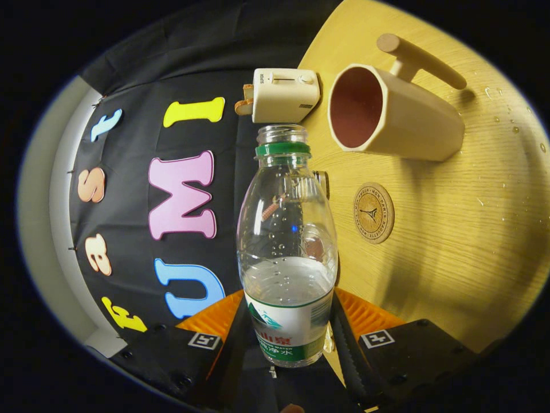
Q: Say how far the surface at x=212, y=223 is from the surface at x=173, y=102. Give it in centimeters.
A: 72.1
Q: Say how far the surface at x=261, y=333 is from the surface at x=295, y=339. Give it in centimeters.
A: 2.4
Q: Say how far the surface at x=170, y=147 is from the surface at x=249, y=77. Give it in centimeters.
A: 54.9
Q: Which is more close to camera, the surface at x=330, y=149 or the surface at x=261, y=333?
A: surface at x=261, y=333
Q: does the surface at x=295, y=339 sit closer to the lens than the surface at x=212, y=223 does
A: Yes.
